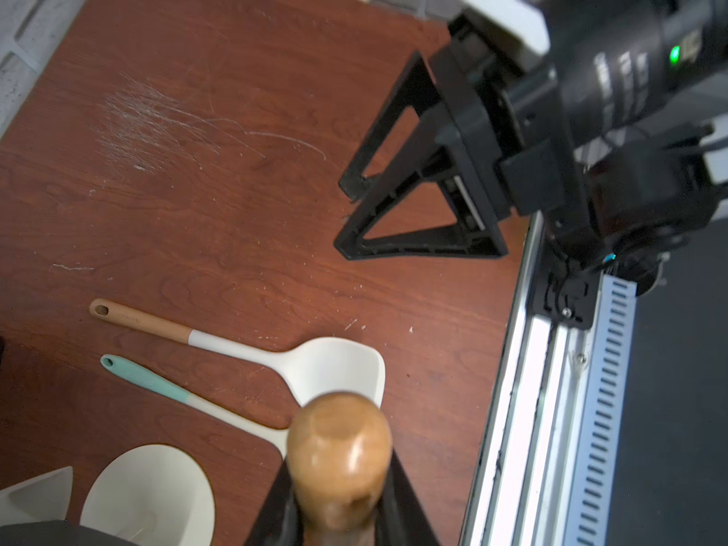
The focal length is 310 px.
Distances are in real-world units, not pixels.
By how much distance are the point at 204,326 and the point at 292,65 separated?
0.36 m

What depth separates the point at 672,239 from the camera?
11.09 inches

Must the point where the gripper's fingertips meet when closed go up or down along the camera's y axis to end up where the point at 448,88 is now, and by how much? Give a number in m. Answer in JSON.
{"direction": "up", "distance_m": 0.120}

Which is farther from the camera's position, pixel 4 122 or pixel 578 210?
pixel 4 122

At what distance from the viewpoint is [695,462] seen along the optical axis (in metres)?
0.35

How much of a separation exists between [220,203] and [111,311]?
0.17 meters

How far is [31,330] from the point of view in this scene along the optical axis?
0.33m

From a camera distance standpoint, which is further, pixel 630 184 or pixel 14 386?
pixel 14 386

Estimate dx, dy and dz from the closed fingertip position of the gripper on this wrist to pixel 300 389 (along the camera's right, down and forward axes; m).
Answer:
(-0.064, 0.069, 0.241)

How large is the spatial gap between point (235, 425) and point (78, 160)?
0.39 m

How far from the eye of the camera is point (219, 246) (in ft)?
1.22

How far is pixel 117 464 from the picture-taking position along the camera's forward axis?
30.9 cm

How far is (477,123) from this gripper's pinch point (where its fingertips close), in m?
0.12

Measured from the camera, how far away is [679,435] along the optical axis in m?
0.36

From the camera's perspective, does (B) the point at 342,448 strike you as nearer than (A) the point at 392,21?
Yes

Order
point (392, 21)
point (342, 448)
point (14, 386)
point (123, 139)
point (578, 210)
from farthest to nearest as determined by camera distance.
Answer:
point (392, 21) > point (123, 139) > point (14, 386) > point (578, 210) > point (342, 448)

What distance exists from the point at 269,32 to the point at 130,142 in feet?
0.81

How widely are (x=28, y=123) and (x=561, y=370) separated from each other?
2.471 ft

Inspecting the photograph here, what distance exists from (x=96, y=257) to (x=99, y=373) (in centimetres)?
13.4

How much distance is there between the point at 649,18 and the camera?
11.8 cm

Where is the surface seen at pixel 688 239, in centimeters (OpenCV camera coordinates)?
(26.9, -2.6, 28.0)

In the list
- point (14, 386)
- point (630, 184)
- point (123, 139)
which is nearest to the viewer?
point (630, 184)

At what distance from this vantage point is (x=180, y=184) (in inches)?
15.14

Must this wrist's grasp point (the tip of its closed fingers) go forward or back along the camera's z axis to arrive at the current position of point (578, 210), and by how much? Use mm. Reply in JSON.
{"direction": "forward", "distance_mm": 47}

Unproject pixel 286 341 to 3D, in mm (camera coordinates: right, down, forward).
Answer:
(-92, 76, 353)

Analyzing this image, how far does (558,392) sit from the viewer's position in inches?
14.25

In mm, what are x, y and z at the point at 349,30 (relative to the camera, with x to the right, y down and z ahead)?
(-24, -331, 457)
